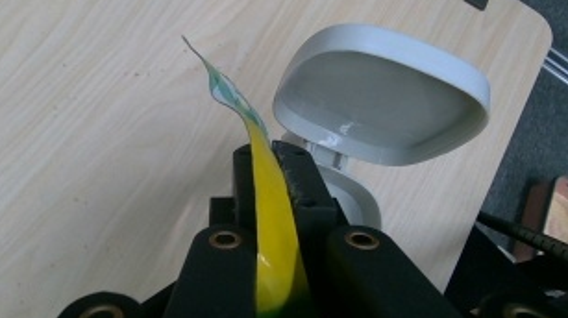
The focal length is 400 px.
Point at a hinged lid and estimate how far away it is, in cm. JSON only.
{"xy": [382, 98], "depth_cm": 15.7}
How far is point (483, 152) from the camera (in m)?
0.331
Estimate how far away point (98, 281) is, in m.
0.259
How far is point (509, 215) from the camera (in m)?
1.025
